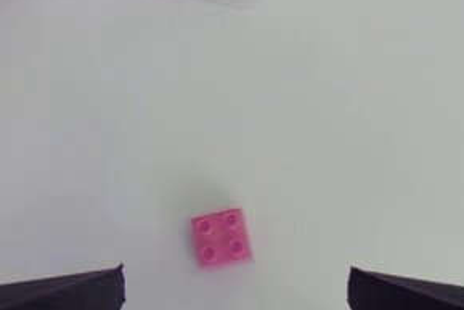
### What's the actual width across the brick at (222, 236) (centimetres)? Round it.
3 centimetres

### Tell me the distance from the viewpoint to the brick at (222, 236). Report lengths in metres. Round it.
0.22 metres

